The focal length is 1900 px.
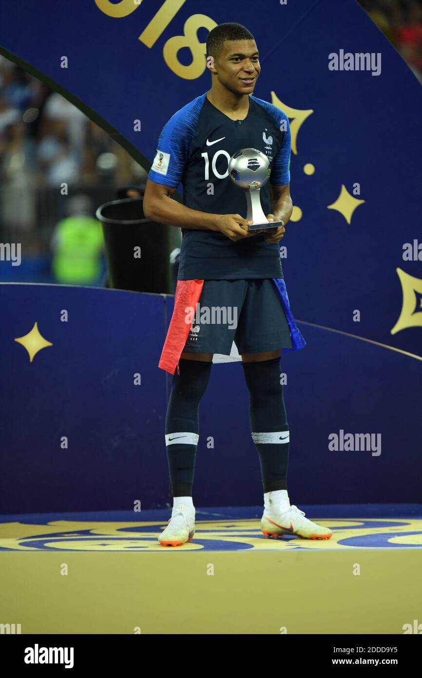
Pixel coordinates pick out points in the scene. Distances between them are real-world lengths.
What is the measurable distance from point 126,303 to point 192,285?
167cm

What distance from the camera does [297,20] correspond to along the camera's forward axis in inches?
309

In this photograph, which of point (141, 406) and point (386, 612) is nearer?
point (386, 612)

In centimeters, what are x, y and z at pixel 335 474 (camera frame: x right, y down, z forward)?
(52, 57, 796)

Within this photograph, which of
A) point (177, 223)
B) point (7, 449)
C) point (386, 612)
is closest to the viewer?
point (386, 612)

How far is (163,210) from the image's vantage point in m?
6.17

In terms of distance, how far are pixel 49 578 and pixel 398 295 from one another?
303 centimetres

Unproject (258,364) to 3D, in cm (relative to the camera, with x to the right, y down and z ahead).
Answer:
(16, 8, 630)

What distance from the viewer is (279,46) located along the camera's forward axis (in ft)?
25.7

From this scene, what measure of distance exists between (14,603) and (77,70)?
2.97 meters

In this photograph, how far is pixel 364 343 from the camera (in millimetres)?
7926

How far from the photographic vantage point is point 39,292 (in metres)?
7.71

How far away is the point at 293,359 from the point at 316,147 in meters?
0.89

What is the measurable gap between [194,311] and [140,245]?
211cm

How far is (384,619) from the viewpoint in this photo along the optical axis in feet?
17.1

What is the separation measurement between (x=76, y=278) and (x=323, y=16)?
3637 millimetres

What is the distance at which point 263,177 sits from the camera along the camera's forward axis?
5.97m

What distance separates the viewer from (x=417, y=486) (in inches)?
314

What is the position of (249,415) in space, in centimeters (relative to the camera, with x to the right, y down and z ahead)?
(16, 32, 796)

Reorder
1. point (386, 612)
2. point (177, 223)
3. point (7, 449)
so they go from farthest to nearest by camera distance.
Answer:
point (7, 449) > point (177, 223) > point (386, 612)

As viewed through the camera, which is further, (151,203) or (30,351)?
(30,351)

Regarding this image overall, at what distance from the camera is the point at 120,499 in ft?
25.8

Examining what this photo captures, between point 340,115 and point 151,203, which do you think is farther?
point 340,115
